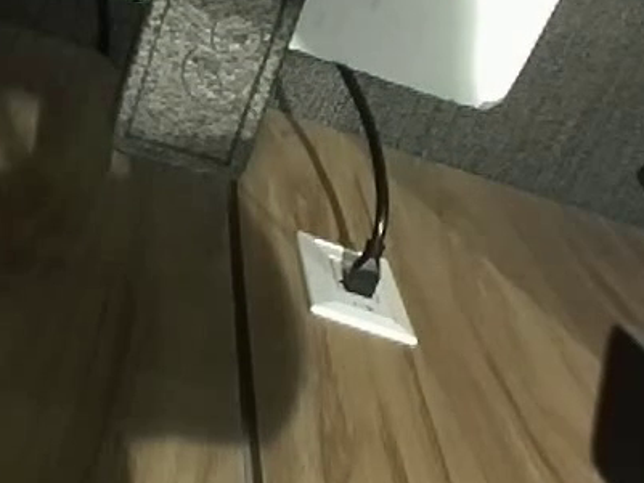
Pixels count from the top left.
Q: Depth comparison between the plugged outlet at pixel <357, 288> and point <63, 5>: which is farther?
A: Point <63, 5>
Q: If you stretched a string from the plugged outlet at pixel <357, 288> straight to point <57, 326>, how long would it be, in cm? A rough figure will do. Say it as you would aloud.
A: Thirty centimetres
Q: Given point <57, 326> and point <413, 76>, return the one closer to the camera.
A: Point <413, 76>
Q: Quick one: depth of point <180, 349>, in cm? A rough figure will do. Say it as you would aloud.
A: Seventy-seven centimetres
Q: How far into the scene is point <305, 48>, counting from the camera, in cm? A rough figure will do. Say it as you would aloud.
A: Forty-two centimetres
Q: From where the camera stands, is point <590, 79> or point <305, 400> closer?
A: Point <305, 400>
